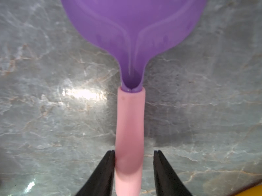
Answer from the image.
measured depth of the spot at pixel (130, 180):
8.8 centimeters
the spot at pixel (257, 82) distance from viewpoint:
7.4 centimeters
Distance (the spot at pixel (88, 112), the spot at pixel (229, 83)):
10.5 centimeters
the spot at pixel (115, 124)–the spot at pixel (66, 174) distance:
9.3 centimeters
